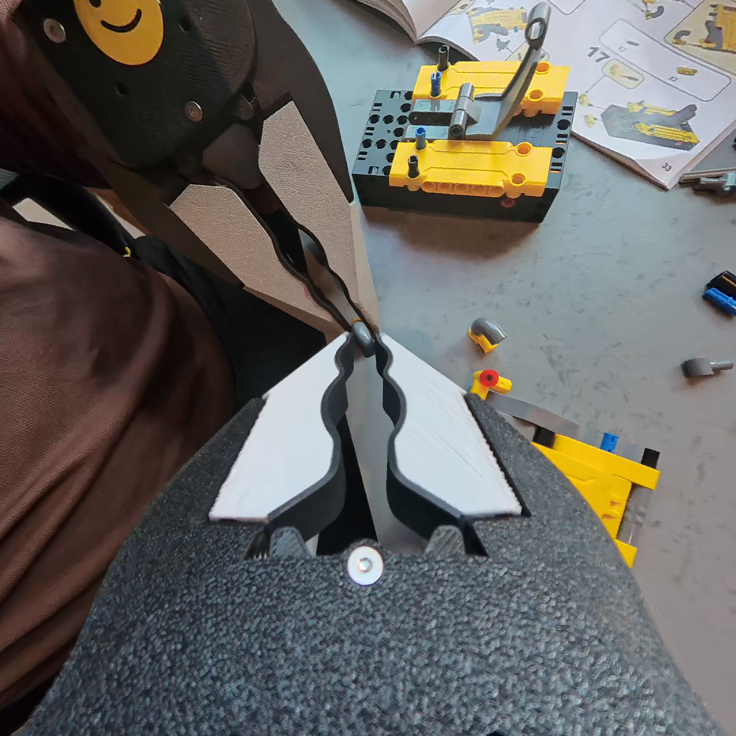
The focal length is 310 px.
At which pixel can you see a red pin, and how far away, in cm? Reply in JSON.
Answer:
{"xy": [489, 377], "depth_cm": 13.8}

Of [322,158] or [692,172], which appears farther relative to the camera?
[692,172]

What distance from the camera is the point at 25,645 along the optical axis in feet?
0.56

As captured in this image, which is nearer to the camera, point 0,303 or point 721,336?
point 721,336

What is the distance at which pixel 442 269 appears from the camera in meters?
0.17

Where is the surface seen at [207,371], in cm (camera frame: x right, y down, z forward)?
(-13.3, 0.3, 25.5)

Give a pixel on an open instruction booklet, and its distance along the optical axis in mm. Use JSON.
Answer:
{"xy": [637, 79], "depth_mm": 173}

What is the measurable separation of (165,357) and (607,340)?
273mm

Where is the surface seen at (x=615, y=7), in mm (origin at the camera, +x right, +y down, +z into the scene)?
(144, -209, 180)

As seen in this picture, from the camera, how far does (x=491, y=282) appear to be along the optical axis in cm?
16.8

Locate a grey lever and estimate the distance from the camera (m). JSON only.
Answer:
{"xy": [513, 104], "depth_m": 0.131}

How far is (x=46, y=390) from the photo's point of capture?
16.6 cm

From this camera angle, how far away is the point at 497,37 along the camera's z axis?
186 millimetres

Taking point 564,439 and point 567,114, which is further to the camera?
point 567,114

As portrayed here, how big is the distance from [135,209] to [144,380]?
120 mm

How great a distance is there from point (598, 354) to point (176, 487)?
0.18m

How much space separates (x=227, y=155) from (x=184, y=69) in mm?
30

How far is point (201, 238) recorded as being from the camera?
0.13 meters

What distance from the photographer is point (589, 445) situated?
0.14 m

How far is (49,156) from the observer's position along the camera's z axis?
22.6 cm
